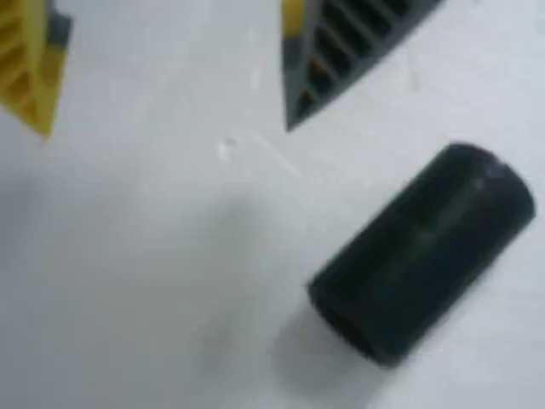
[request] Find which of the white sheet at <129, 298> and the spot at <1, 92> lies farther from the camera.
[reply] the white sheet at <129, 298>
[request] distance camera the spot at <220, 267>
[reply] ~172 millimetres
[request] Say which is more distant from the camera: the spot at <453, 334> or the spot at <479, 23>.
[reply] the spot at <453, 334>
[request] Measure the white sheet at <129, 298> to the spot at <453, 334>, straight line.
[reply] ~147 millimetres
